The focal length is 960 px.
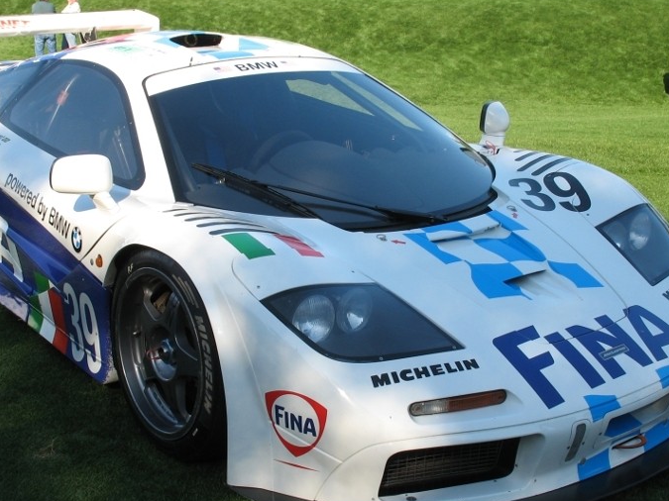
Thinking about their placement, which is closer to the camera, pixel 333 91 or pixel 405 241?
pixel 405 241

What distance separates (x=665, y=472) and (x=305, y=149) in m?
1.77

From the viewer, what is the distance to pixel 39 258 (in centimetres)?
395

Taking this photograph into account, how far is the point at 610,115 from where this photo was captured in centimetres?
1396

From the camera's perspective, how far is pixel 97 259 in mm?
3569

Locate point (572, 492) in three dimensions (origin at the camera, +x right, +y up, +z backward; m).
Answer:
(0.70, -0.72, -2.86)

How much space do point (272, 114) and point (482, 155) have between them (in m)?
1.01

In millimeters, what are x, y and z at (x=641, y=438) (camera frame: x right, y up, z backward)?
(973, -596, -3081)

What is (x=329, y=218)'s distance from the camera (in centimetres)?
345

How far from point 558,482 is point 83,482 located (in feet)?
4.98

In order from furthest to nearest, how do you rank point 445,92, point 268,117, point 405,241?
point 445,92, point 268,117, point 405,241

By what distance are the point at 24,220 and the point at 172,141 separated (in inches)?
31.6

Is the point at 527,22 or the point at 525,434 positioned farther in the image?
the point at 527,22

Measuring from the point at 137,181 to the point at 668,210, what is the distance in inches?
171

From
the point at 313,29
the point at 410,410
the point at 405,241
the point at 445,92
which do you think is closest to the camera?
the point at 410,410

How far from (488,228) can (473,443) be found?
107 centimetres

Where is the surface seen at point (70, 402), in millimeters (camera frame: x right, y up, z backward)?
(-1028, -593, -3706)

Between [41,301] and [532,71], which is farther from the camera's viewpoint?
[532,71]

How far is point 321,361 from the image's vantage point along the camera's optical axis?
274cm

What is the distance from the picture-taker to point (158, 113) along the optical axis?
3.83m

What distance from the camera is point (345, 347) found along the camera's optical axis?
2.80 meters

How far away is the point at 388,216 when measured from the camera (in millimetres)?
3521

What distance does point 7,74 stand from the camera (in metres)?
4.85
